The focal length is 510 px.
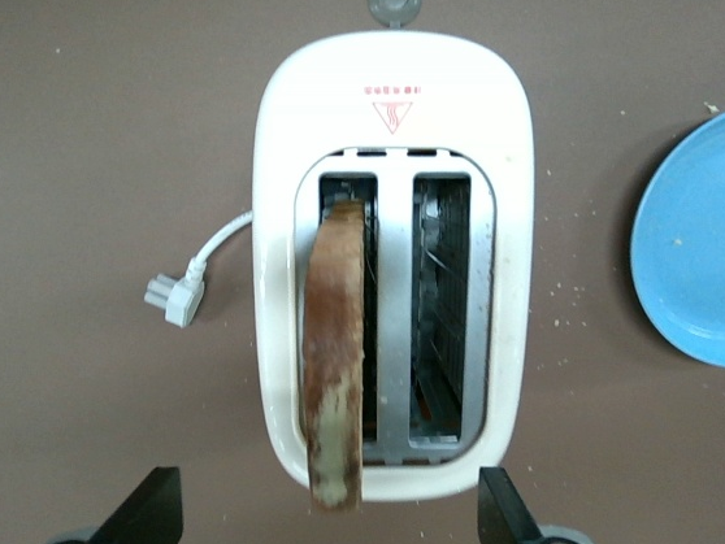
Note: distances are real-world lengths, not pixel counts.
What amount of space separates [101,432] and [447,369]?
0.995 feet

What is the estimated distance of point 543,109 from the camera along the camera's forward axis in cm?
37.1

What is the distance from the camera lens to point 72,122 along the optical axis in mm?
363

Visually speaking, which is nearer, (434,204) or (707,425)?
(434,204)

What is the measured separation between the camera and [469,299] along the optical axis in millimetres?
230

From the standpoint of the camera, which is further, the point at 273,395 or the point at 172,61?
the point at 172,61

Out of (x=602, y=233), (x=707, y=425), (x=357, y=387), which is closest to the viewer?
(x=357, y=387)

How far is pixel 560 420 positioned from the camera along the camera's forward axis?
41.0cm

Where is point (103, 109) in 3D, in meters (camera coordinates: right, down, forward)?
(-0.186, -0.116, 0.363)

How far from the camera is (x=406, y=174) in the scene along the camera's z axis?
0.223 metres

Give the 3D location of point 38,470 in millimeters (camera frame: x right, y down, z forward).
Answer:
(-266, 163, 405)

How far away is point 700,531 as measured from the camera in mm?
429

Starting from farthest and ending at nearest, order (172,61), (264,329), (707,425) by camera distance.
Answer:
(707,425) > (172,61) > (264,329)

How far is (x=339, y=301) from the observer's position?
0.162 metres

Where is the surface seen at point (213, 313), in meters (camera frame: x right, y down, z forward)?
(-0.115, 0.032, 0.388)

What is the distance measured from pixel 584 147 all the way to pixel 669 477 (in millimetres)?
288

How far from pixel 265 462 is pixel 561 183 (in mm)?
322

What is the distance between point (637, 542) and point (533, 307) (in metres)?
0.237

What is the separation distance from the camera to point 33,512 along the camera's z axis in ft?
1.347

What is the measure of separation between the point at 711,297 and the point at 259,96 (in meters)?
0.375

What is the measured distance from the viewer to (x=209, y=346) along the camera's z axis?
0.392 m
